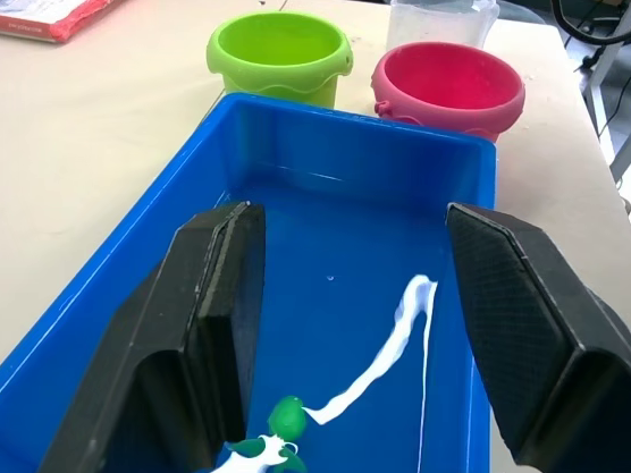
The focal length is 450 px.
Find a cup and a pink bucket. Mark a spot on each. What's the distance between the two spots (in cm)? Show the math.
Cup: at (289, 56), depth ≈ 40.5 cm
Pink bucket: at (456, 87), depth ≈ 38.4 cm
Offset across the image ≈ 15.0 cm
Depth offset = 40.5 - 38.4 = 2.1 cm
Total distance = √(offset across the image² + depth offset²) = √(15.0² + 2.1²) = 15.1 cm
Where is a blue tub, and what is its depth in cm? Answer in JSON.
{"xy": [355, 189], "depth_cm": 33.1}
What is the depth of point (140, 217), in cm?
22.9
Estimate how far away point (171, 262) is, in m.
0.066
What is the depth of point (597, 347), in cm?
5.6
